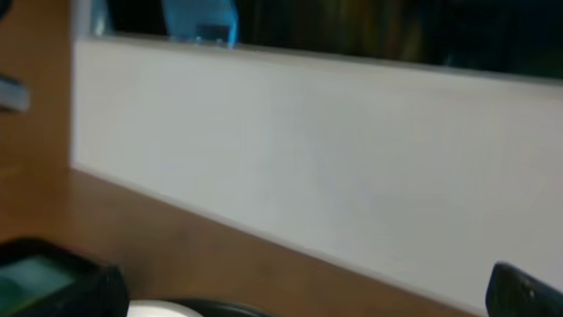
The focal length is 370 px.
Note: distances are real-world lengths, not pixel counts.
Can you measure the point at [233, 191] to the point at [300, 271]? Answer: ~24.4 centimetres
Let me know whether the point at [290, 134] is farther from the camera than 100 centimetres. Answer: No
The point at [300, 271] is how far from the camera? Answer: ~61.9 centimetres
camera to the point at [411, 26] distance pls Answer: ~59.4 centimetres
